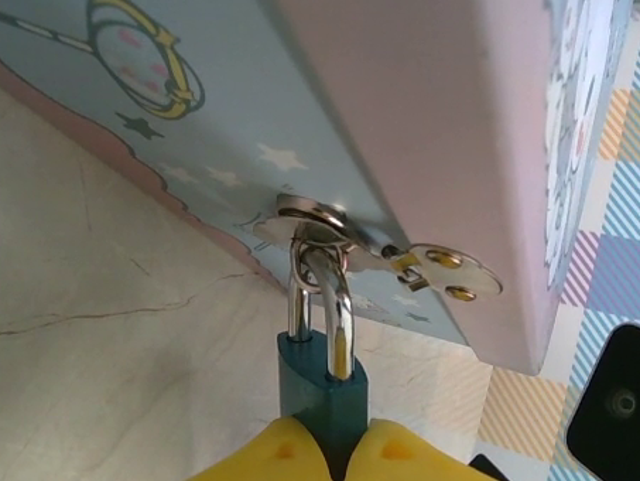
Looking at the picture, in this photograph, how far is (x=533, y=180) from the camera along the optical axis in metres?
0.061

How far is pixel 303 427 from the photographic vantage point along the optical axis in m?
0.087

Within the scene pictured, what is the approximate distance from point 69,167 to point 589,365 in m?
0.630

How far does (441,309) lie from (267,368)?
6.9 cm

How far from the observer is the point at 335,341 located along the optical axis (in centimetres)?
8.5

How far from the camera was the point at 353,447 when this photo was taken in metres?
0.083

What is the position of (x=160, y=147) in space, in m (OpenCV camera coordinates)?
(-0.024, -0.014, 0.083)

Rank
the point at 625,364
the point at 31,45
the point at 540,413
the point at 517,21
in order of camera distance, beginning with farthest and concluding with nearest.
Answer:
the point at 540,413 → the point at 625,364 → the point at 31,45 → the point at 517,21

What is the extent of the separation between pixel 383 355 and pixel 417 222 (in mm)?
194

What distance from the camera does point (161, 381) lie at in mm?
126

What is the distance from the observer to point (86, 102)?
7.6 centimetres

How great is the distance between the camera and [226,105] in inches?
2.45

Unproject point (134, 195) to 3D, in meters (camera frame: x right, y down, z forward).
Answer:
(-0.036, -0.009, 0.109)

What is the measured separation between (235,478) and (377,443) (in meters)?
0.022

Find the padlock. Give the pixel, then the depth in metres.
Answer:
(324,389), 0.083 metres

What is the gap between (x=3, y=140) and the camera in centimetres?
8.5

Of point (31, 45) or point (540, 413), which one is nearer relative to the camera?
point (31, 45)

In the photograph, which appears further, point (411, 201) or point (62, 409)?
point (62, 409)
